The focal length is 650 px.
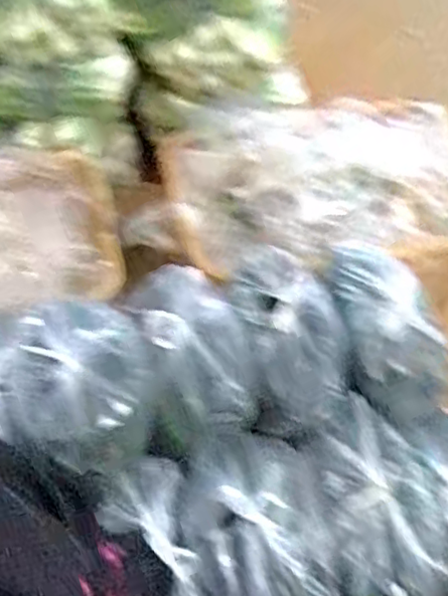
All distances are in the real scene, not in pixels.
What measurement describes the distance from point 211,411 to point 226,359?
9.0cm

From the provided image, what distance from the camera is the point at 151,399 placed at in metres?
1.028

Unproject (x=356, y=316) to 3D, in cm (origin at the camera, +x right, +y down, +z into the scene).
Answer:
(22.6, 3.3, 111.8)

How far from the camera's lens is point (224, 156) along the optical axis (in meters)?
1.484

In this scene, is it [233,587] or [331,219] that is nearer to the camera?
[233,587]

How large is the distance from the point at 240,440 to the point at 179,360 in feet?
0.531

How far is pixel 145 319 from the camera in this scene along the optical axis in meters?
1.054

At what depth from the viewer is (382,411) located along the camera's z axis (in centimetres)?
110.0

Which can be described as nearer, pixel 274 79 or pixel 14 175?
pixel 14 175

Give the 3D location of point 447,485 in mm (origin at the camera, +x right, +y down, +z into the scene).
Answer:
(356, 301, 1026)

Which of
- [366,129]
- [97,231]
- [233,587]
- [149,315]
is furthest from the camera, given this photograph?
[366,129]

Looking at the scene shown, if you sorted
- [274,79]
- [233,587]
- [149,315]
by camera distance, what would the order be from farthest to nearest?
[274,79] → [149,315] → [233,587]

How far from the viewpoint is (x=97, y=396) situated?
0.941 m

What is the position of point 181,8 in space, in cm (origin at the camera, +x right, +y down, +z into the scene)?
(-10.7, -70.9, 166.4)

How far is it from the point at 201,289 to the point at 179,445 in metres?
0.264

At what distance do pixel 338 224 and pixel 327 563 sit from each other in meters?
0.730

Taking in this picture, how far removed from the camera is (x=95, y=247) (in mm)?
1302

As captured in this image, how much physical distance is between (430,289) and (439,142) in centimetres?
42.6

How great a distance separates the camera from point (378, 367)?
1103mm

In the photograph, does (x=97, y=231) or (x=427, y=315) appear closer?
(x=427, y=315)

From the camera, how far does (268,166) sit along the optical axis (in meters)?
1.452

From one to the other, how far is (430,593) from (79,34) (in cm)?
135.3

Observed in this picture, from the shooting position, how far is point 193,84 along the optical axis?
1712mm
